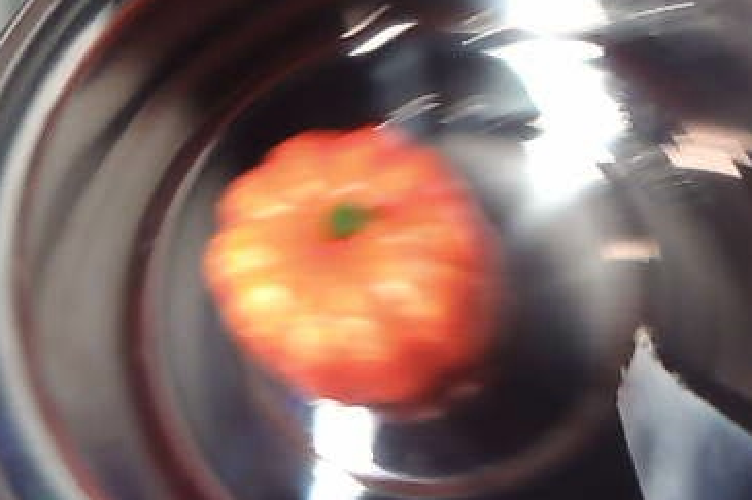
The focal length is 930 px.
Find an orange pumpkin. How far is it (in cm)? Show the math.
Position in the image: (349, 262)
Edge pixels: (244, 348), (472, 201)
Size in pixels = sqrt((472 - 244)^2 + (348 - 201)^2) = 271 px
True size: about 7.3 cm
Distance = focal length * true size / size in pixels = 930 * 7.3 / 271 = 25.1 cm
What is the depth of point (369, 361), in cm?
23.5
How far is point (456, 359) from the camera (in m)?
0.241
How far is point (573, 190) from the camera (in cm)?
31.5
